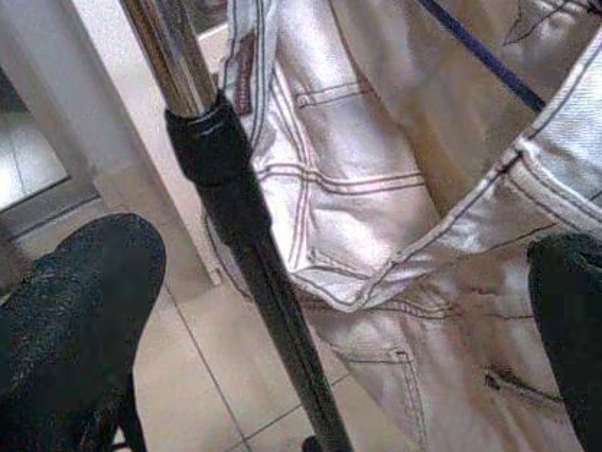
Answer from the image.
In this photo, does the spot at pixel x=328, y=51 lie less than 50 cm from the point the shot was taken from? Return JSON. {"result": true}
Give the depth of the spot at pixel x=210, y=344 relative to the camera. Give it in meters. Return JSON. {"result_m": 0.983}
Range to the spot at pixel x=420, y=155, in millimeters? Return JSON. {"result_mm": 323}
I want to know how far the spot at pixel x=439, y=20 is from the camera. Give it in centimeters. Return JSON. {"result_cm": 23.9}
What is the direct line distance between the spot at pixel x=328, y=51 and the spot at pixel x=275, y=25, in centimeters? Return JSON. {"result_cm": 4.0}
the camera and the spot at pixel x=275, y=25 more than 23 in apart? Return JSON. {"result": false}
